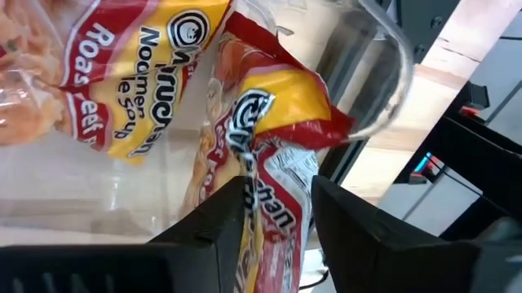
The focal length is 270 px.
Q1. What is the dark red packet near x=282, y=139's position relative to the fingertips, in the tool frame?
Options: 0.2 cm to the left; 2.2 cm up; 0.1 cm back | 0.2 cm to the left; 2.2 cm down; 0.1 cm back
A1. 0.2 cm to the left; 2.2 cm up; 0.1 cm back

